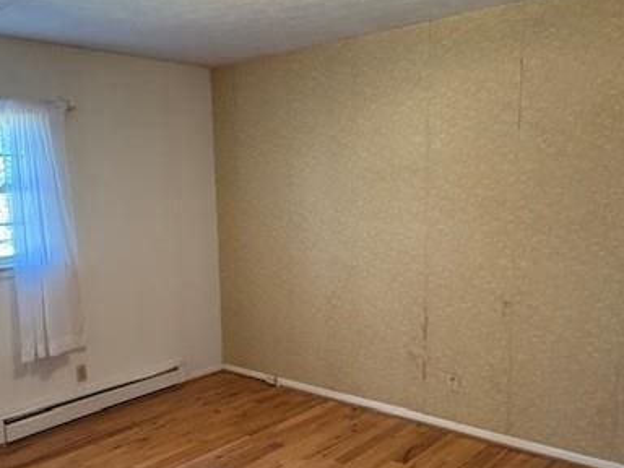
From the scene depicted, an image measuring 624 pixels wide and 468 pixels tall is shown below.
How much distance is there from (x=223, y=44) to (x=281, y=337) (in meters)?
2.13

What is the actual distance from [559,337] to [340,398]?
1543mm

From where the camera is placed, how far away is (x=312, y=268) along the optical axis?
13.6 feet

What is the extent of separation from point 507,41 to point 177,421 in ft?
9.76

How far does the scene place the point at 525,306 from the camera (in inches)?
128

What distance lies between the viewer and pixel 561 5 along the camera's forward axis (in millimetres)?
3074

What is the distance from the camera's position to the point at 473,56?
11.0ft

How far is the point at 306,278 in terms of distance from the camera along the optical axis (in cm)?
418

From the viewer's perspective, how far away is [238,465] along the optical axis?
3.04m

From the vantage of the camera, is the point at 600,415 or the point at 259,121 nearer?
the point at 600,415

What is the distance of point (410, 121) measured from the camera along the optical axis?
360 cm

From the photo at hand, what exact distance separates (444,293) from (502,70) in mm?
1277

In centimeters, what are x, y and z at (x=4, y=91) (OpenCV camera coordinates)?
(-183, -84, 333)

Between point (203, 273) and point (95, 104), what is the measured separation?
1551mm

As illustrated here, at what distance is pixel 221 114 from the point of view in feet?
15.0

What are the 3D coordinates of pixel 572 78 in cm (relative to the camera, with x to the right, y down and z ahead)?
(128, -76, 305)

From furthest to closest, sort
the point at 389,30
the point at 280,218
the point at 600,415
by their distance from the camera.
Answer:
1. the point at 280,218
2. the point at 389,30
3. the point at 600,415

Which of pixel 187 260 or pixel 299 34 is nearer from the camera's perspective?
pixel 299 34

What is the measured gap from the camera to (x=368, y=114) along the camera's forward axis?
3772 millimetres

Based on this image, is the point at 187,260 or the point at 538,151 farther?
the point at 187,260

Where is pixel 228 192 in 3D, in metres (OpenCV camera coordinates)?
(-0.68, -0.33, 4.60)

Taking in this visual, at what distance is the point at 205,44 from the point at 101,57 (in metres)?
0.73

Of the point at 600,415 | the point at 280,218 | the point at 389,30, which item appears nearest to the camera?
the point at 600,415
